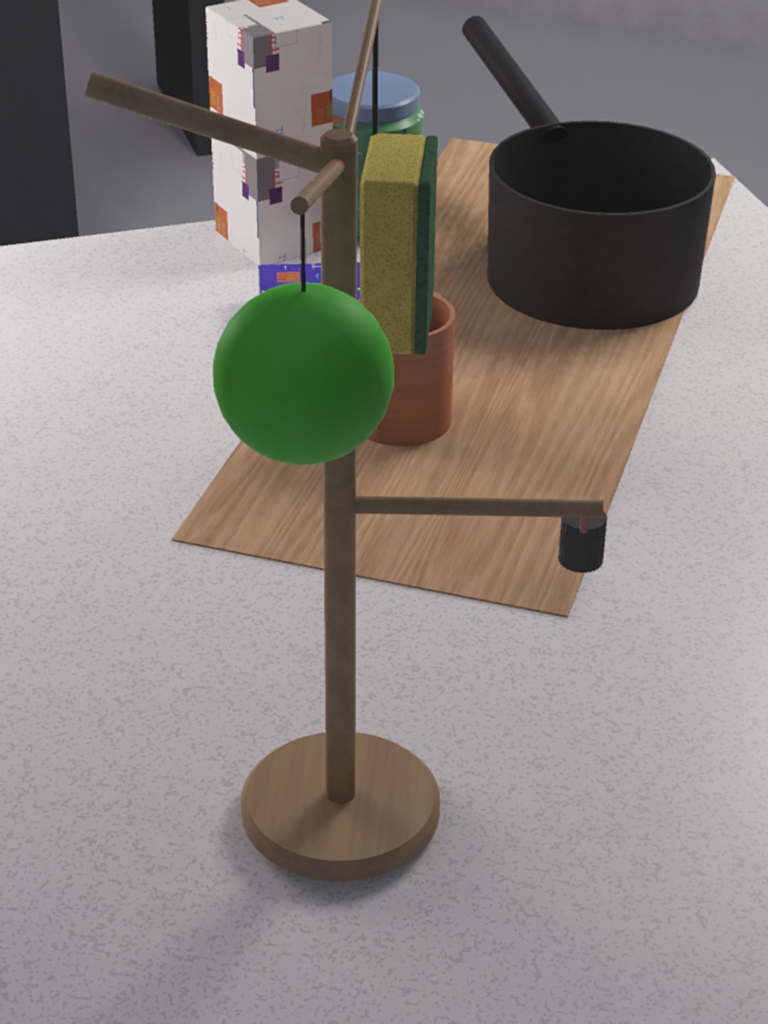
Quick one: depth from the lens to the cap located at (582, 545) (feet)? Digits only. 2.9
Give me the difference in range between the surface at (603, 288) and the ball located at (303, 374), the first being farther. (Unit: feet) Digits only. 2.4
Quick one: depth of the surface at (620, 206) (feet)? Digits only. 5.0
